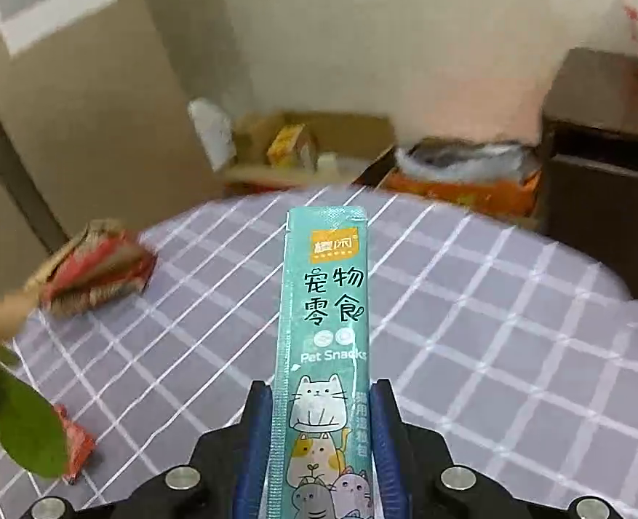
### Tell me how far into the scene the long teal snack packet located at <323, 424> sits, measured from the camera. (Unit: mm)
It's about 118 mm away.

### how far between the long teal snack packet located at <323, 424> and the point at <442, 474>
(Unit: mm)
~47 mm

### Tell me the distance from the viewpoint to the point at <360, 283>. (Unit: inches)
About 5.9 in from the camera.

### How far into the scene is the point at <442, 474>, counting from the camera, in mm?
It's about 76 mm away.

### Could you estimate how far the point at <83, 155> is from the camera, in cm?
I'd say 86.8 cm.

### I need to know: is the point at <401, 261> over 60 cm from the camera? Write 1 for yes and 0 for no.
0

